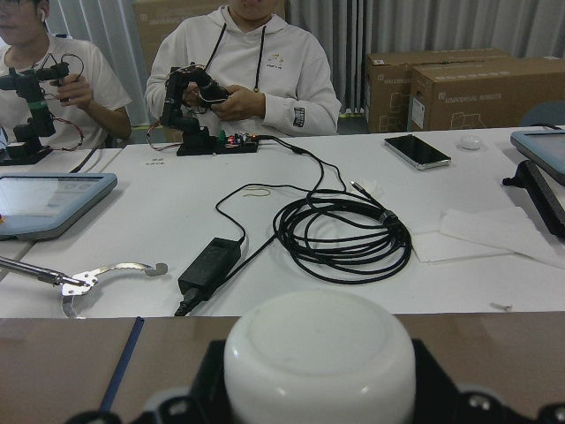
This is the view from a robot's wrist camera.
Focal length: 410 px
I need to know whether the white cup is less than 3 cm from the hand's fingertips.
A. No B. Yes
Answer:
A. No
